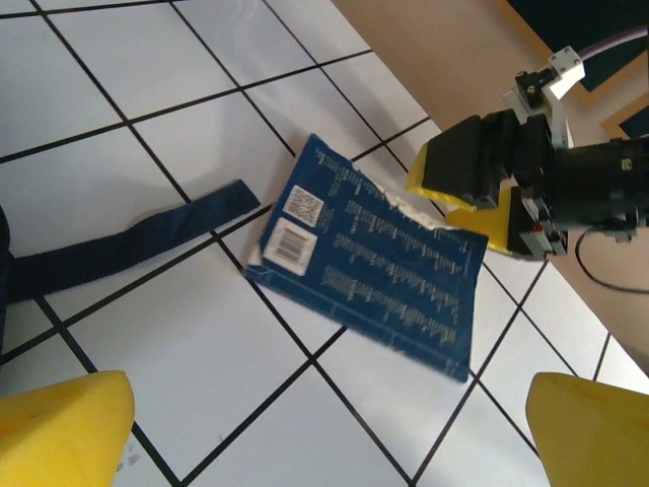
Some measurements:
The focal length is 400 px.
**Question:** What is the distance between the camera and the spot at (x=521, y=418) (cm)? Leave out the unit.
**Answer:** 31.5

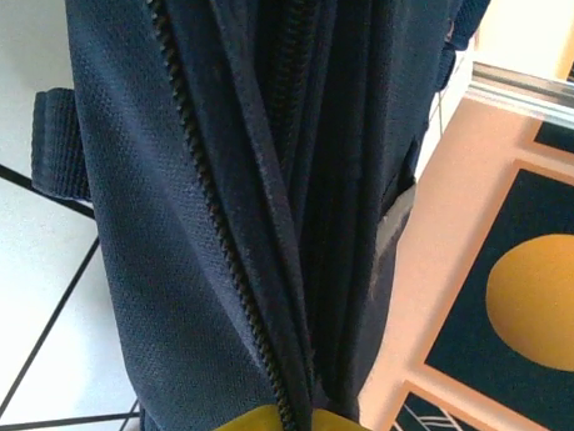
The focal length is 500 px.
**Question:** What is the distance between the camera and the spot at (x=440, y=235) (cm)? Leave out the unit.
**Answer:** 71.0

